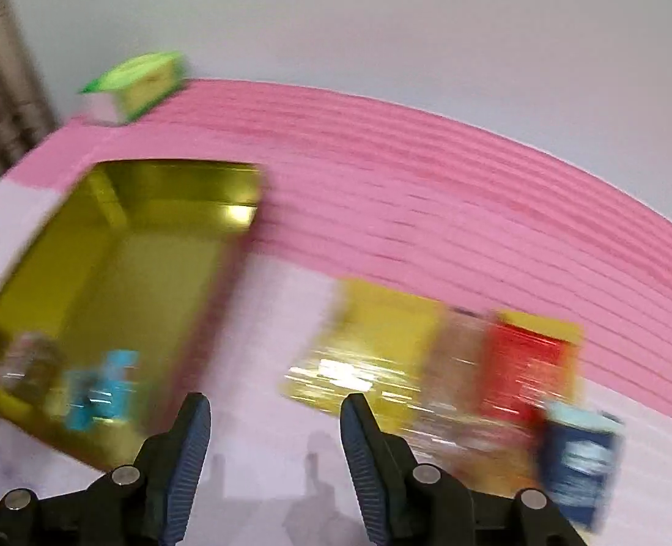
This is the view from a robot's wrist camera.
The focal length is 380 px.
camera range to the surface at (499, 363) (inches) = 8.0
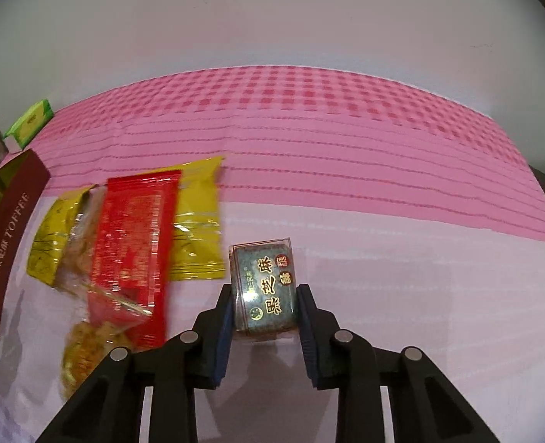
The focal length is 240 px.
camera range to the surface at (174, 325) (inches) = 4.6
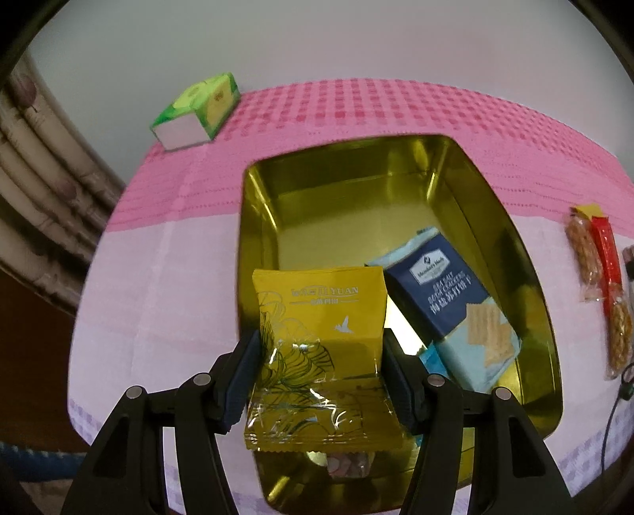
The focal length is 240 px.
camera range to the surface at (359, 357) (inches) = 3.9
